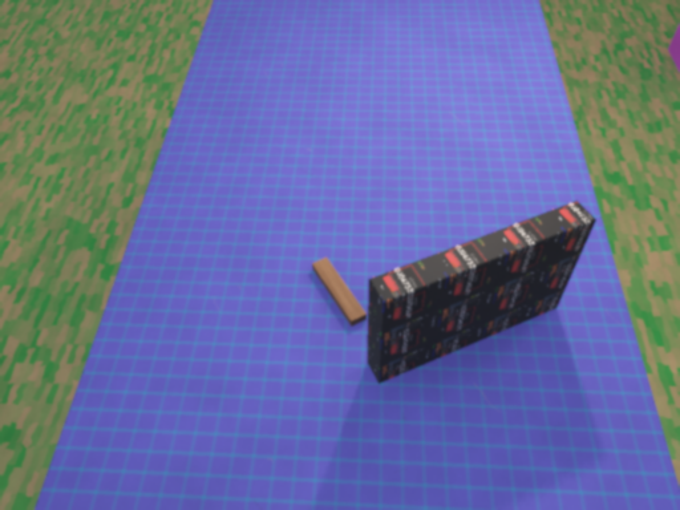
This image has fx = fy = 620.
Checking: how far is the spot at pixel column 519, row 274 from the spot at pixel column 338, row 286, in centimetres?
18.8 centimetres
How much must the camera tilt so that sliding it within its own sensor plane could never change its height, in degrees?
39°
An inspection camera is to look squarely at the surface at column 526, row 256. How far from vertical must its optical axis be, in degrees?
90°
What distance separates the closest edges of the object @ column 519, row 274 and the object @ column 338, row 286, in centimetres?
4.2 centimetres
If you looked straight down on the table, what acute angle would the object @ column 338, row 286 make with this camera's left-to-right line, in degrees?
61°
